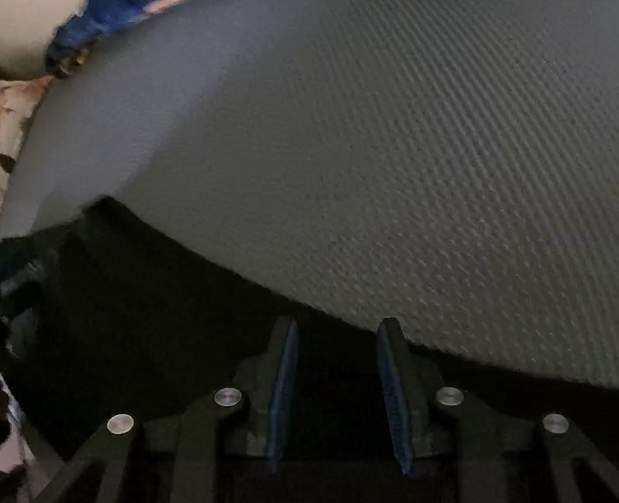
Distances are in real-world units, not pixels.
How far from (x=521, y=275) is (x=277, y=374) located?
99mm

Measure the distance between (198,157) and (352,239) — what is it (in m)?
0.13

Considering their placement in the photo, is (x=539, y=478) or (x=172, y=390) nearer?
(x=539, y=478)

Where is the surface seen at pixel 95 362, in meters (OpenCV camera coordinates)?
(-0.154, 0.081, 0.218)

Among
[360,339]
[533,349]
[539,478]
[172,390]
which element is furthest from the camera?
[172,390]

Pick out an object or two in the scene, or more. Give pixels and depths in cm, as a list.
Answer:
- pants (149, 306): 21.0 cm

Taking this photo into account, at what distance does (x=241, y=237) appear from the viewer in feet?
0.64

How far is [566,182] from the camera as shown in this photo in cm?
12.1

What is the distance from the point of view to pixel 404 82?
6.63 inches

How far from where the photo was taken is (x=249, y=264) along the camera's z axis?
0.19 meters

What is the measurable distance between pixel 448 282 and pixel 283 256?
0.08m

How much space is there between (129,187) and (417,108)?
22.7 cm

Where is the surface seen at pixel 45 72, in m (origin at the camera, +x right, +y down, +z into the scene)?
(-0.485, -0.310, 0.463)

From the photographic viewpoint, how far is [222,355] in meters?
0.18

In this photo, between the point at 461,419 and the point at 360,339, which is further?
the point at 360,339

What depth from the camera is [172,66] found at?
0.29 m

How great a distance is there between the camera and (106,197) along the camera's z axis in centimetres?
28.2

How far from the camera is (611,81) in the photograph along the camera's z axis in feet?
0.37
